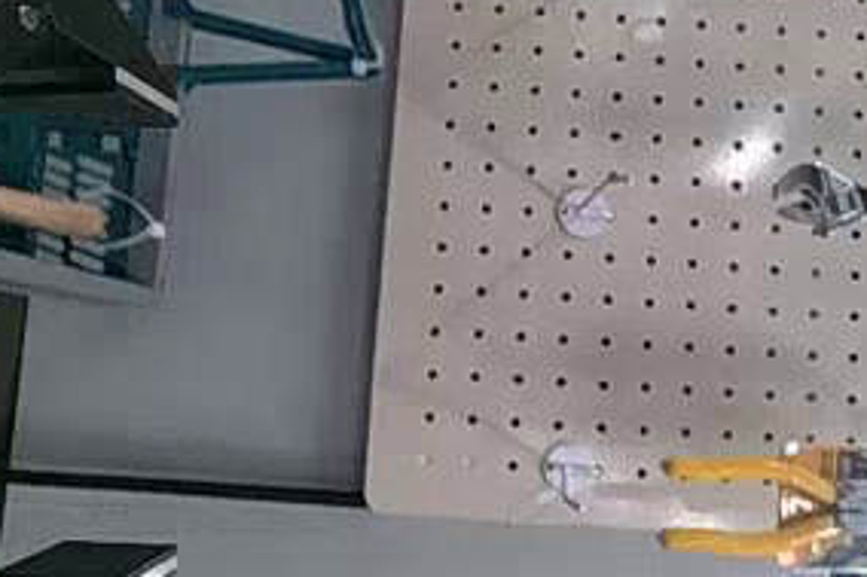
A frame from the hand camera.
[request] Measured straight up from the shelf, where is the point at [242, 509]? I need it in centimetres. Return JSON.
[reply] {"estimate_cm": 2.2}
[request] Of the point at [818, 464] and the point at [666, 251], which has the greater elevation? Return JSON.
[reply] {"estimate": "point at [818, 464]"}
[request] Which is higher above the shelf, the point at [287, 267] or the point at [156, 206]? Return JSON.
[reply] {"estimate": "point at [156, 206]"}
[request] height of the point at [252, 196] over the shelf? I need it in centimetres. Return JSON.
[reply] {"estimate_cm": 0.0}
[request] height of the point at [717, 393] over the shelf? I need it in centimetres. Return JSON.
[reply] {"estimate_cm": 2.6}
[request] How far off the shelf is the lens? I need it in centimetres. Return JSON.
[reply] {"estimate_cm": 47.7}
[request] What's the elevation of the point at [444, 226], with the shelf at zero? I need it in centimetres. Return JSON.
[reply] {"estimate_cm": 2.9}
